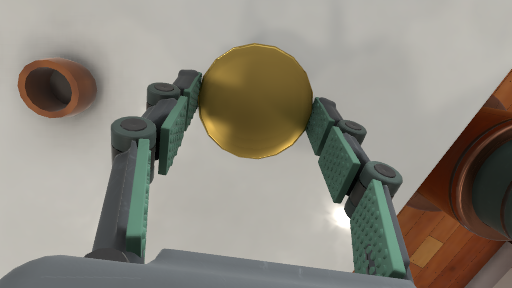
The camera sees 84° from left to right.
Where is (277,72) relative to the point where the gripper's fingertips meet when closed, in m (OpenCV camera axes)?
(0.013, -0.027, 0.006)

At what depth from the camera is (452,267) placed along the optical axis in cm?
146.3

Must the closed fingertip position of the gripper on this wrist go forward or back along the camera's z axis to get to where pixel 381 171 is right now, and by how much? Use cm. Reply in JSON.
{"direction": "back", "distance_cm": 5.2}

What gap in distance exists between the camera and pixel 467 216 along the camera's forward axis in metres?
0.825

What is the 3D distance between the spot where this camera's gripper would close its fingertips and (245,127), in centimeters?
1.7

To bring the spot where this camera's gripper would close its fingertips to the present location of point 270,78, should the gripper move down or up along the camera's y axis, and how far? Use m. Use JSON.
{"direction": "up", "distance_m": 0.023}

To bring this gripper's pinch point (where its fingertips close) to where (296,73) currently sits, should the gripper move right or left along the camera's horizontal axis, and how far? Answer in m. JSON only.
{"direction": "right", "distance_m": 0.025}

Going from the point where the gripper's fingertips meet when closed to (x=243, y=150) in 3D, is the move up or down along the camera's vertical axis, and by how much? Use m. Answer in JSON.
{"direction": "down", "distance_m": 0.021}

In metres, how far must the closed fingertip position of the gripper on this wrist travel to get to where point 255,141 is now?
0.023

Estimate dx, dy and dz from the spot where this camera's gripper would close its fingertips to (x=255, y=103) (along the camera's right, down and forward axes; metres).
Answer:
(-0.001, -0.008, 0.010)

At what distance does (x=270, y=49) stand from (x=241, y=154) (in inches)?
2.69

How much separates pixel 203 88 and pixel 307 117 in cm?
6.8

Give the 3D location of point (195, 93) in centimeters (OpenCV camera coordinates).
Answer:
(-3.5, -2.9, 16.6)

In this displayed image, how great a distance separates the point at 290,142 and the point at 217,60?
0.069 m

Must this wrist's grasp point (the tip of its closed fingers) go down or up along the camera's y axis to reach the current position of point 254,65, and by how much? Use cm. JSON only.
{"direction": "up", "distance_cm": 3.0}

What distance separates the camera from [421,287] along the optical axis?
1.486 m

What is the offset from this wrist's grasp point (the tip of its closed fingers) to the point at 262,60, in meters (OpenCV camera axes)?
(0.004, -0.033, 0.003)

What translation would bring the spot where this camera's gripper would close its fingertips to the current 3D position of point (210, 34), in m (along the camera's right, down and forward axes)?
(-0.039, -0.075, 0.073)

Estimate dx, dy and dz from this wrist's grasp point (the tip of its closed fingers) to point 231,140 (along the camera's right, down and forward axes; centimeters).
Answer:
(-1.6, 1.5, 1.6)

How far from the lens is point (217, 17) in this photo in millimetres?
239
